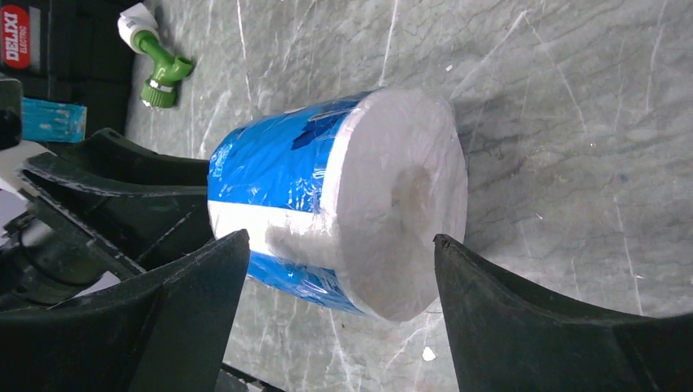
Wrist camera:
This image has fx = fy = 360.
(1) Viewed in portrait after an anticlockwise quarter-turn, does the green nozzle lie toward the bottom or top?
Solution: Bottom.
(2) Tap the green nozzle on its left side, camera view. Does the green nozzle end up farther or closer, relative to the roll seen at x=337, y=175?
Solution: Closer.
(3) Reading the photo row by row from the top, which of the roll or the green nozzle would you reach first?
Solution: The green nozzle.
